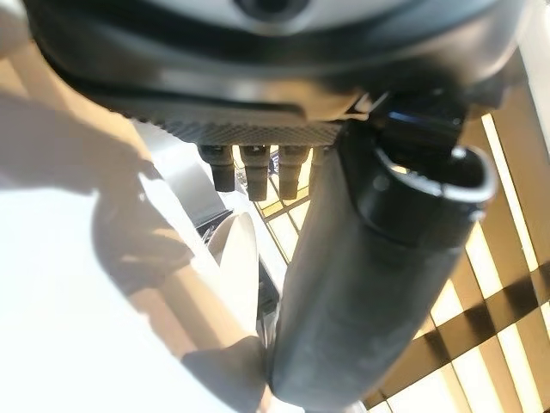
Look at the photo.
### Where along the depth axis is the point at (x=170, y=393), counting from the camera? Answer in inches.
2.5 inches

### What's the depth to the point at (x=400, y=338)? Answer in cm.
6.3 centimeters

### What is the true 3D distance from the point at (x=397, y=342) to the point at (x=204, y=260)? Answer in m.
0.068 meters

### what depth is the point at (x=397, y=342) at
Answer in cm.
6.4 centimeters

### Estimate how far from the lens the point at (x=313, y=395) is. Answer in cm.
8.4 centimeters

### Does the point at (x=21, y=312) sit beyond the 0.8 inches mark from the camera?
yes

